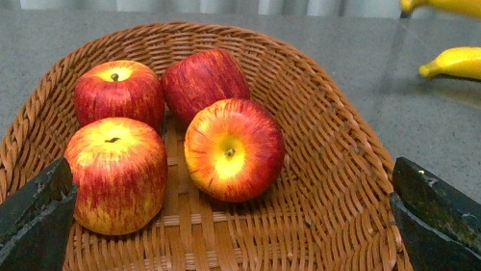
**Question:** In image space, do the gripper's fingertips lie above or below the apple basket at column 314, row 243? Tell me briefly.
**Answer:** The gripper's fingertips appear above the apple basket at column 314, row 243 in the photo.

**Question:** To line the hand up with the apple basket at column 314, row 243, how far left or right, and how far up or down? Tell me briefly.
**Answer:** Just 7.0 cm right and 14.1 cm down.

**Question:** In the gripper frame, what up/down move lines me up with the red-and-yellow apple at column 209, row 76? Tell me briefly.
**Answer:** It's 7.4 cm down.

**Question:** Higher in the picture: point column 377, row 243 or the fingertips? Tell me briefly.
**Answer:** The fingertips are higher in the picture.

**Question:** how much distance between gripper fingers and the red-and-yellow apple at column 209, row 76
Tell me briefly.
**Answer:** 19.5 cm away.

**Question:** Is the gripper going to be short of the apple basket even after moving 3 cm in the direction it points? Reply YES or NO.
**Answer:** YES

